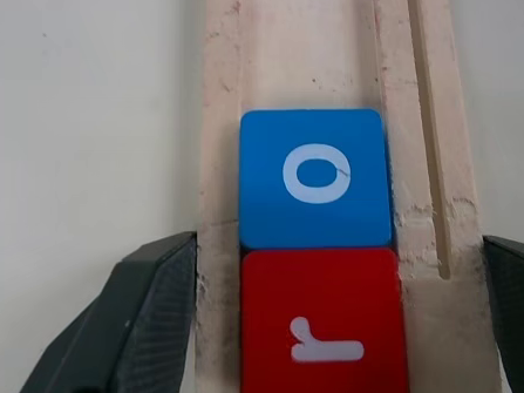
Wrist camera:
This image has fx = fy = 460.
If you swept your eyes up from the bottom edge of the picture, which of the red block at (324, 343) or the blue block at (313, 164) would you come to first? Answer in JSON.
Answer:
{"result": "the red block"}
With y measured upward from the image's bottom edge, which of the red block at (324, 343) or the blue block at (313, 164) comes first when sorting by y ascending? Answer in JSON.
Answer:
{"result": "the red block"}
